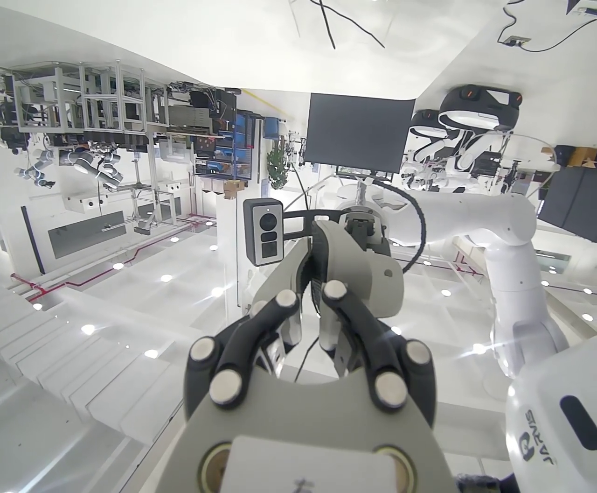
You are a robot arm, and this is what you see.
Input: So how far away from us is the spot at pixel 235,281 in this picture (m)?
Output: Approx. 4.431 m
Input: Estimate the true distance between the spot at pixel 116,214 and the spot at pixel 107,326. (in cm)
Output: Approx. 249.3 cm
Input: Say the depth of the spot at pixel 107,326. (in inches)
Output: Approx. 122.8 in
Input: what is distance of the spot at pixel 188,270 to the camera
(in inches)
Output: Approx. 178.9 in
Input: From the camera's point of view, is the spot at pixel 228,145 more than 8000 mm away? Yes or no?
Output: No
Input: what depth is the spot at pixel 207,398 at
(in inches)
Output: Approx. 2.2 in
